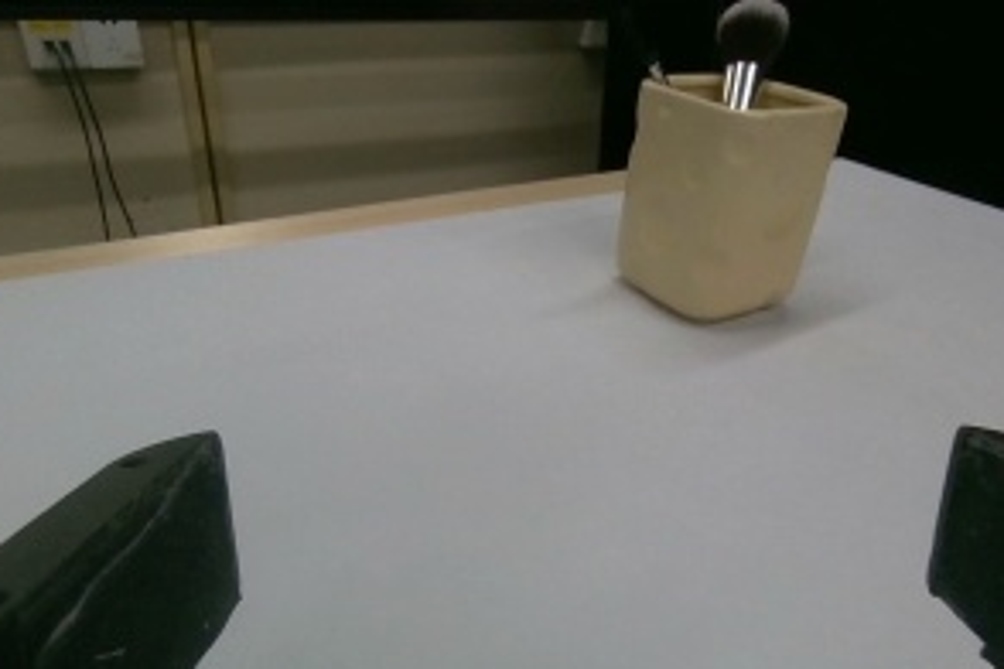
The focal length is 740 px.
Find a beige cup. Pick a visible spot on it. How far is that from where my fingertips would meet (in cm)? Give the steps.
Where the fingertips would meet: at (572, 459), depth ~ 11.4 cm
Beige cup: at (729, 165), depth ~ 34.2 cm
Ahead = object depth - fingertip depth = 34.2 - 11.4 = 22.8 cm
Right of the fingertips ~ 9.2 cm
Down from the fingertips ~ -12.1 cm
Straight-line distance = sqrt(ahead**2 + right**2 + down**2) = sqrt(22.8**2 + 9.2**2 + (-12.1)**2) = 27.4 cm
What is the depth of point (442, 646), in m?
0.212
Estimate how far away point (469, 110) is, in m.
1.678
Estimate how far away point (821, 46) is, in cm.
113.7
